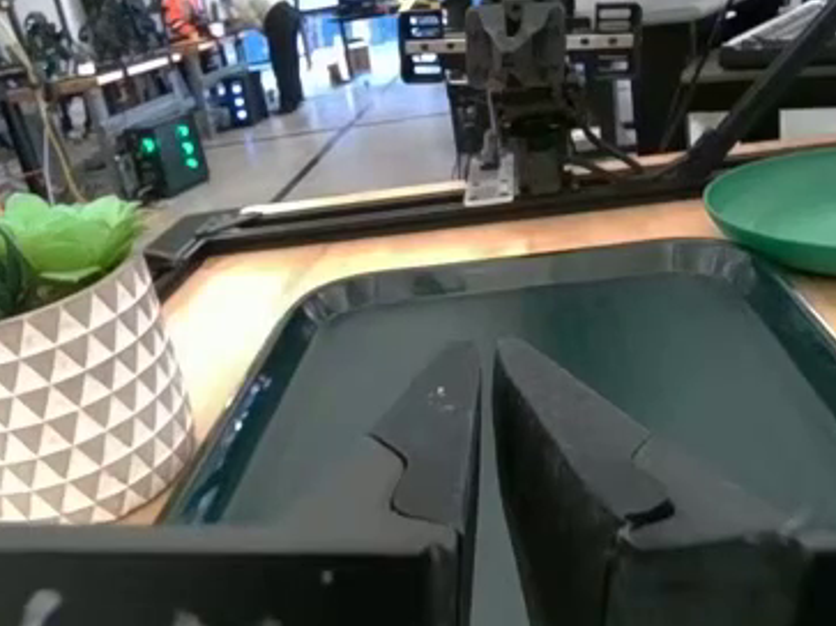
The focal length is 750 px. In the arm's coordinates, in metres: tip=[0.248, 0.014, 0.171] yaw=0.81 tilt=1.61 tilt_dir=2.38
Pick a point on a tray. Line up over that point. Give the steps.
Tray: at (669, 318)
Where the gripper would land: below the image
Gap right in the image ≈ 0.133 m
Gap up in the image ≈ 0.374 m
Image right, in the arm's axes = (cos(yaw), sin(yaw)) = (cos(0.81), sin(0.81)) = (0.689, 0.724)
Image up, in the arm's axes = (-sin(yaw), cos(yaw)) = (-0.724, 0.689)
Move = gap right × image right + gap up × image up = 0.133 × (0.689, 0.724) + 0.374 × (-0.724, 0.689) = (-0.179, 0.354) m
Target = tip + move = (0.248, 0.014) + (-0.179, 0.354) = (0.069, 0.368) m
Distance to move = √((-0.179)² + 0.354²) = 0.397 m
Lined up before moving (within 0.02 m)? 0.397 ≥ 0.02, so no
